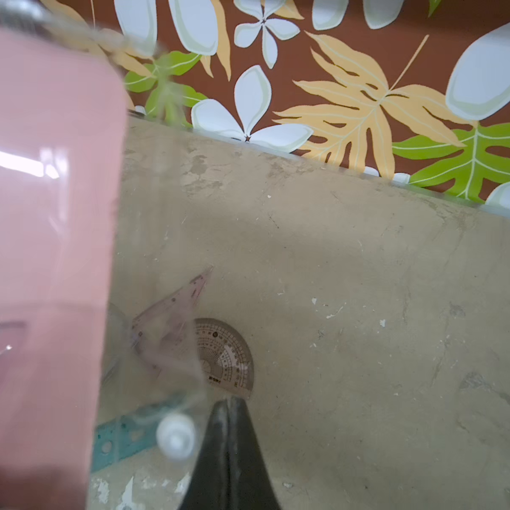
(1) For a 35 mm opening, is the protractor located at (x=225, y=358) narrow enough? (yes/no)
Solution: No.
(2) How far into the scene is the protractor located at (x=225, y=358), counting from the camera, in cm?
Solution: Approx. 27.9 cm.
